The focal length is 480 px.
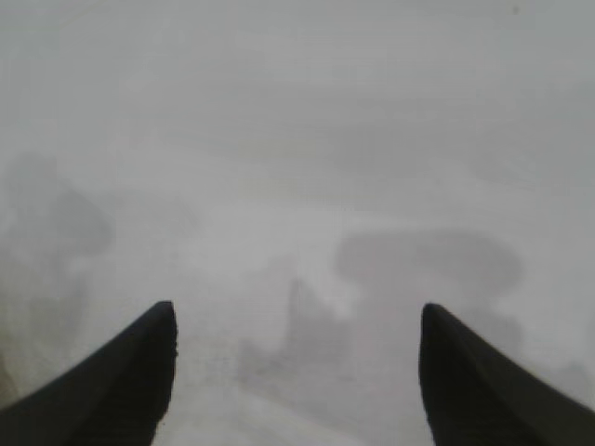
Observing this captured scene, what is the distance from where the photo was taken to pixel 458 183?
262 mm

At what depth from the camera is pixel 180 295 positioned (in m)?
0.293

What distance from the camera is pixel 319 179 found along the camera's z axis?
28.5 centimetres

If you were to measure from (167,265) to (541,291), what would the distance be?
0.695ft

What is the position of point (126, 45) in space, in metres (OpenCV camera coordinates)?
(-0.126, -0.121, 0.348)

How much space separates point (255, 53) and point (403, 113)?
109mm

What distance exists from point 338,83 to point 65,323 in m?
0.232

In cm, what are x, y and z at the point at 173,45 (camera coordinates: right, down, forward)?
(-8.9, -11.7, 33.6)

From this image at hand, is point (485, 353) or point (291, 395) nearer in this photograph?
point (485, 353)

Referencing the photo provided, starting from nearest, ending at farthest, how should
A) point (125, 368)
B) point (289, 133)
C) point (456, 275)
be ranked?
point (125, 368) → point (456, 275) → point (289, 133)

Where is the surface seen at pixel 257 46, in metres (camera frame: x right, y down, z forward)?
(-0.028, -0.110, 0.317)

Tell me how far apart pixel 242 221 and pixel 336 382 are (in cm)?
10.8

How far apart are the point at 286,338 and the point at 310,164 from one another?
10.3cm

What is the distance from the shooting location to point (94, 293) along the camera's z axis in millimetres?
309

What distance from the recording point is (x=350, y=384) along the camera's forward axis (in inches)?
10.01

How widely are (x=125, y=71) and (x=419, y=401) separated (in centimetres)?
28.8

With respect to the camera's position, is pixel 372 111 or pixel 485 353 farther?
pixel 372 111

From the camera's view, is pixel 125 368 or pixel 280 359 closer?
pixel 125 368

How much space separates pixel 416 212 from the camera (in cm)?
26.5

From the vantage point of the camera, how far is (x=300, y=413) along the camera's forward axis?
0.847 feet

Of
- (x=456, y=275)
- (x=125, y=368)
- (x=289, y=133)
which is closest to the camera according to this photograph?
(x=125, y=368)

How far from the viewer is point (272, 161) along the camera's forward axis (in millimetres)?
296

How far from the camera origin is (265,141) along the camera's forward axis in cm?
30.0
